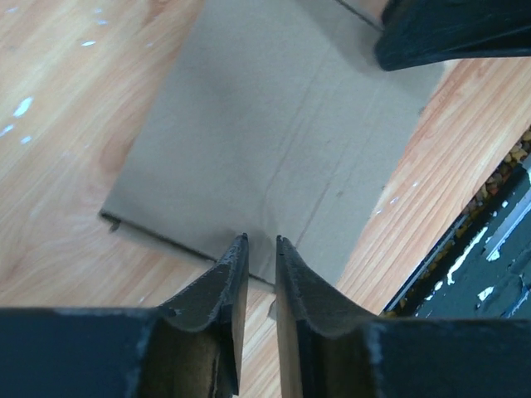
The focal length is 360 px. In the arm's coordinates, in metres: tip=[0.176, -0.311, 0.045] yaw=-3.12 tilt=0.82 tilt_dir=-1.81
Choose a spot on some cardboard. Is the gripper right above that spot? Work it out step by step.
Cardboard: pixel (270, 144)
Spot straight below the gripper: (252, 236)
Error right in the image ≈ 0.009 m
Error up in the image ≈ 0.042 m
Image right, in the arm's axes = (cos(yaw), sin(yaw)) = (cos(-3.12), sin(-3.12)) = (-1.000, -0.022)
Image up, in the arm's axes = (-sin(yaw), cos(yaw)) = (0.022, -1.000)
Move = error right × image right + error up × image up = 0.009 × (-1.000, -0.022) + 0.042 × (0.022, -1.000) = (-0.008, -0.042) m
Target = tip + move = (0.176, -0.311) + (-0.008, -0.042) = (0.168, -0.353) m
Length of the move = √((-0.008)² + (-0.042)²) = 0.043 m
Lined up (within 0.02 m)? 0.043 ≥ 0.02, so no
